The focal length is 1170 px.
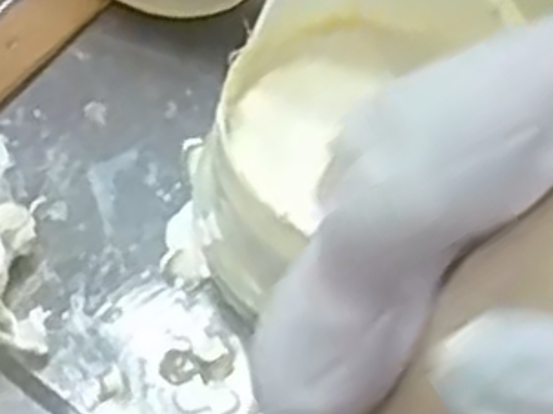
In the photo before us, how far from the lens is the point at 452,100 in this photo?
13.2 cm

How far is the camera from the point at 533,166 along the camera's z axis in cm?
13.3

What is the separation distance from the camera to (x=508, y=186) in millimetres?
134

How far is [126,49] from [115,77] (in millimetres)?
12

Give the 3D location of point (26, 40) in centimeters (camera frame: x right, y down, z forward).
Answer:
(-8.7, -5.8, 39.9)

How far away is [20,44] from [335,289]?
0.271 meters

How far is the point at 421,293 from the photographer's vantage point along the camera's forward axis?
0.152 metres

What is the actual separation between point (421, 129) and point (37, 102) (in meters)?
0.279

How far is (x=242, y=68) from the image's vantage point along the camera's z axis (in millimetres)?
340

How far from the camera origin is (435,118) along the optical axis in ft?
0.436

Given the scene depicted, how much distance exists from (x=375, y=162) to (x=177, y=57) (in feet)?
0.915

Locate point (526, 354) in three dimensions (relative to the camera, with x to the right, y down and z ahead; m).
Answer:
(0.026, 0.015, 0.126)

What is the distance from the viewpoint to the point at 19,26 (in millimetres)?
400

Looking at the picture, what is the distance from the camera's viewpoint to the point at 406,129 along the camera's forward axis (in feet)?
0.439

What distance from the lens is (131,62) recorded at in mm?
404

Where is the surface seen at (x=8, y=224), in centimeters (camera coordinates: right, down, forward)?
(-8.1, 0.5, 35.2)
